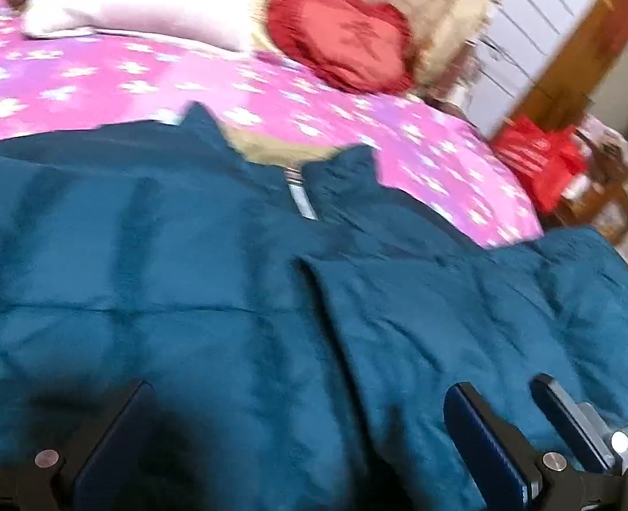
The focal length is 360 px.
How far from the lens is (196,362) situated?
13.1cm

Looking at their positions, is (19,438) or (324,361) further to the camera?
(324,361)

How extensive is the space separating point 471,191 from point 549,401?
1.896 feet

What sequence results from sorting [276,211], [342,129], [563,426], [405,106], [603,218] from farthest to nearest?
1. [603,218]
2. [405,106]
3. [342,129]
4. [276,211]
5. [563,426]

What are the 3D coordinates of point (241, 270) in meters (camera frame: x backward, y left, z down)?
(-0.166, 0.034, 0.007)

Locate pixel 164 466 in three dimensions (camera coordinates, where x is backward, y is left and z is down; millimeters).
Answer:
(-100, 52, 72)

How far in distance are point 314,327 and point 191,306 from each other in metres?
0.056

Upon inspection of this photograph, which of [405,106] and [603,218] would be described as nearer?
[405,106]

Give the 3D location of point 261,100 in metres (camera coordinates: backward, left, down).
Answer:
(-0.443, 0.067, -0.207)

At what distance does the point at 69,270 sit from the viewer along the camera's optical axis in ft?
0.414

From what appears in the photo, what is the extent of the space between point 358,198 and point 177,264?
0.180 metres

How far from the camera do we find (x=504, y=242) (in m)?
0.546

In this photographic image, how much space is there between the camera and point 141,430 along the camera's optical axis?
0.088 m

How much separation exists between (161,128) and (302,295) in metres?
0.165

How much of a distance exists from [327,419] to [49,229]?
0.149m

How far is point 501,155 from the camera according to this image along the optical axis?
3.962 ft

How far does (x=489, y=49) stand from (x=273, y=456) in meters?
1.316

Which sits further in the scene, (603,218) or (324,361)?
(603,218)

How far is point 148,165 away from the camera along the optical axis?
19.6 cm

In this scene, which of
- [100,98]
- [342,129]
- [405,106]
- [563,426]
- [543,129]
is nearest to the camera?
[563,426]

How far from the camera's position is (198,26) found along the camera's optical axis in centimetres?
50.2

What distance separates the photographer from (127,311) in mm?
132

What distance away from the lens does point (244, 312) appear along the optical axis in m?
0.154
